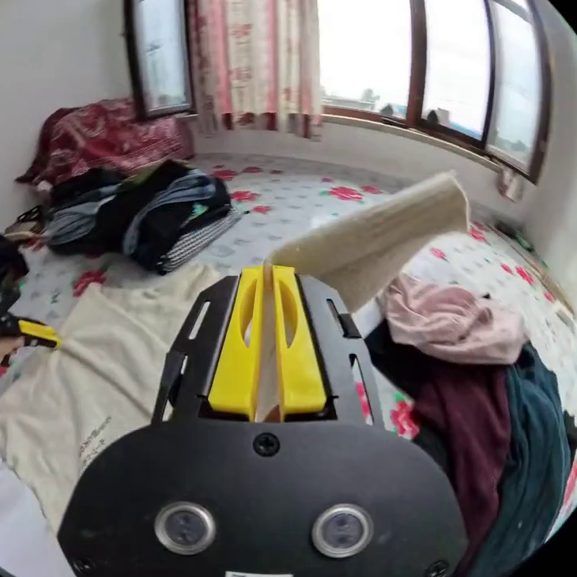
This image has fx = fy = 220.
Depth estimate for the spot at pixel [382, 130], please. 119.3 centimeters.
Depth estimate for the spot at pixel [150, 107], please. 111.3 centimeters.
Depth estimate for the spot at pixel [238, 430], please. 4.9 centimeters.
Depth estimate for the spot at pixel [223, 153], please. 159.9 centimeters.
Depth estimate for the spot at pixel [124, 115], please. 100.7 centimeters.
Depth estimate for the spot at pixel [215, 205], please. 71.8 centimeters.
